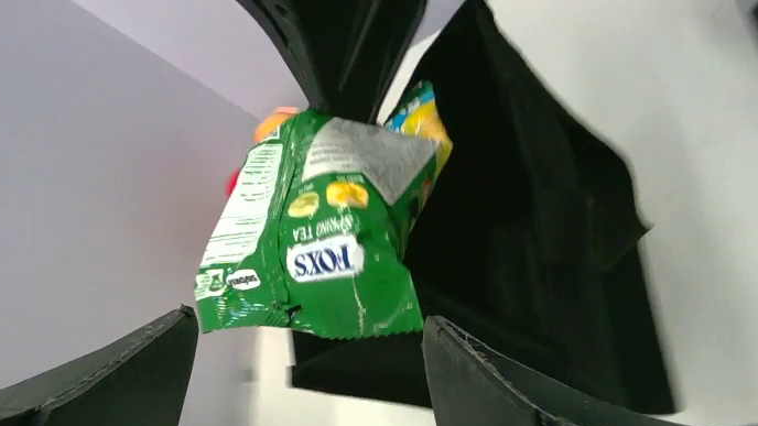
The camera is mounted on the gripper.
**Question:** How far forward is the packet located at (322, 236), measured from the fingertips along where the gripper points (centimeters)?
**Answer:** 4.6

